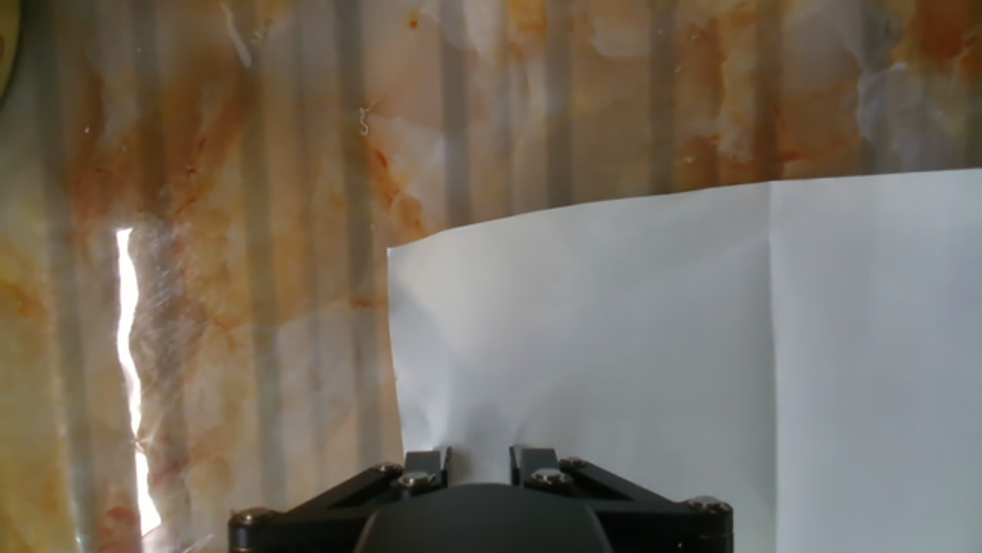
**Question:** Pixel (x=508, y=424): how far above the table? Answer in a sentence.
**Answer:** It's 1.5 cm up.

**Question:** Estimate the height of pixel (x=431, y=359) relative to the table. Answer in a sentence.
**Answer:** Its height is 1.9 cm.

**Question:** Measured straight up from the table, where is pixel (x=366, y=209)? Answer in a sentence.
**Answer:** Its height is 0.0 cm.

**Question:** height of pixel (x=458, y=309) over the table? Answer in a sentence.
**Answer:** Its height is 1.9 cm.

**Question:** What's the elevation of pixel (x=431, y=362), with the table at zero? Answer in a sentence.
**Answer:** It's 1.9 cm up.

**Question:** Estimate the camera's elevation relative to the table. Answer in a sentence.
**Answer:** It's 27.2 cm up.

